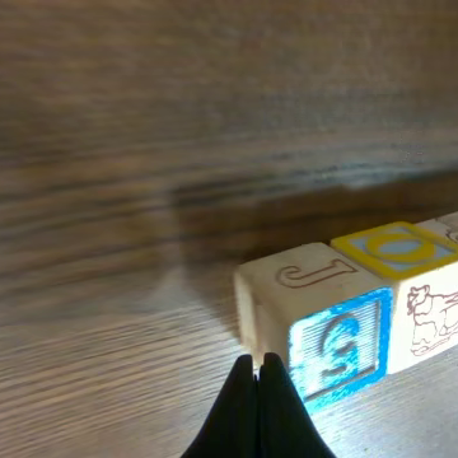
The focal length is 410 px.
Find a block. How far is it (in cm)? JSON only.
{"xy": [426, 265], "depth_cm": 11.1}
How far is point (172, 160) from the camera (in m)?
0.098
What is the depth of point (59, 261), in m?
0.094
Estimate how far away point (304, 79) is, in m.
0.106
